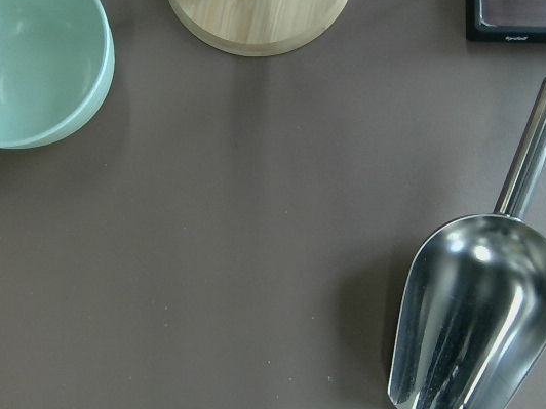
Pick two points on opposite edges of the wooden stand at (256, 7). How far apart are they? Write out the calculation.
Actual span ≈ 13.0 cm
Opposite edges: (172, 7), (343, 7)
Apparent span = 343 − 172 = 171 px
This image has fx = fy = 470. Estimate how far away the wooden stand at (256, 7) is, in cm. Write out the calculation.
Distance = focal length × actual span ÷ apparent span = 470 × 13.0 ÷ 171 = 35.7 cm
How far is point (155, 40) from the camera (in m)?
0.368
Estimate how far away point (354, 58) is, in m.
0.362
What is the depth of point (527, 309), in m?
0.306
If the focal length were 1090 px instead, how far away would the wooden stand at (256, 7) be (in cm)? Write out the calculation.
Distance = focal length × actual span ÷ apparent span = 1090 × 13.0 ÷ 171 = 82.9 cm
